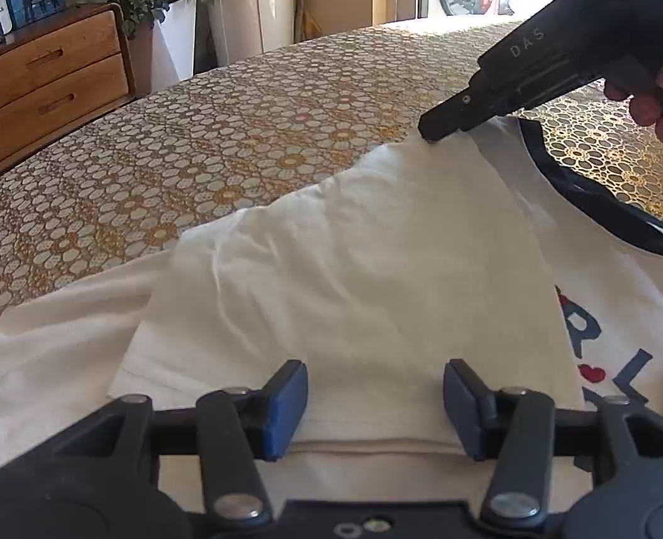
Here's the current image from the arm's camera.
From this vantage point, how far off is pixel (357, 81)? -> Maybe 399 millimeters.
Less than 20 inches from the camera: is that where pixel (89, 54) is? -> No
